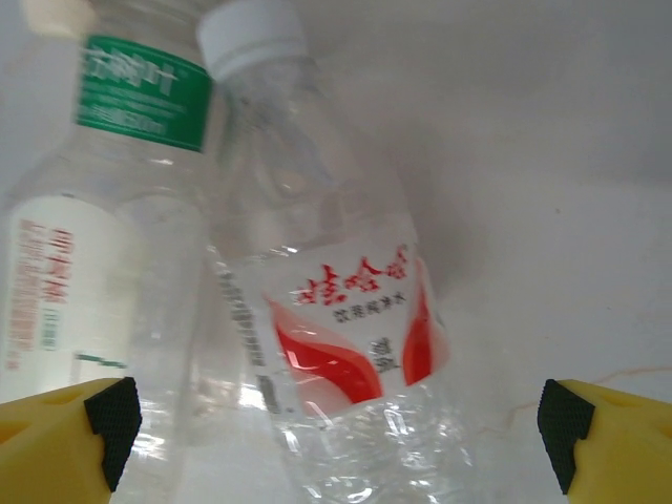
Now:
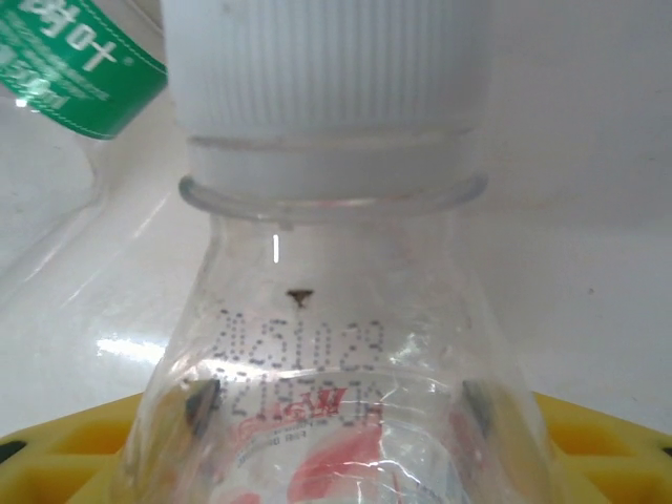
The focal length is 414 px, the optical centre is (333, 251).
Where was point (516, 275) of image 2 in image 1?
[490, 195]
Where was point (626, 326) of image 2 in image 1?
[589, 233]
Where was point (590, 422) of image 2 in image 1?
on the gripper
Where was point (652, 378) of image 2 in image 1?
[618, 279]
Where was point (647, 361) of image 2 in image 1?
[611, 264]
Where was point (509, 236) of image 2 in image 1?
[481, 162]
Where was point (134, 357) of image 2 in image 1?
hidden
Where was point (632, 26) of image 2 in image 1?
out of view
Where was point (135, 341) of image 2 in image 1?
hidden
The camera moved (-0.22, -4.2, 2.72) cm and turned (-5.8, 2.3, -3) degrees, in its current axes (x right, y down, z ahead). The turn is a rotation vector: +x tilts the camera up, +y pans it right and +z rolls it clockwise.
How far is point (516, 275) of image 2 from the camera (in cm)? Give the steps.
In image 1: (490, 195)
Lens distortion: small
With the camera's turn undone = (490, 195) rotated by (5.8, -2.3, 3) degrees = (478, 161)
Parallax in y = 161 - 275 = -114 px
Pixels from centre = 161 - 251 = -90 px
Depth = (focal length · move down - pixels from centre · move ahead) / parallax = (414 · (-4.2) - (-90) · 2.72) / (-114) = (-1738.8 - (-244.8)) / (-114) = -1494 / (-114) = 13.1 cm
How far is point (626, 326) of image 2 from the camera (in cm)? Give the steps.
In image 1: (589, 233)
Lens distortion: small
With the camera's turn undone = (589, 233) rotated by (5.8, -2.3, 3) degrees = (570, 204)
Parallax in y = 204 - 326 = -122 px
Pixels from centre = 204 - 251 = -47 px
Depth = (focal length · move down - pixels from centre · move ahead) / parallax = (414 · (-4.2) - (-47) · 2.72) / (-122) = (-1738.8 - (-127.84)) / (-122) = -1610.96 / (-122) = 13.2 cm
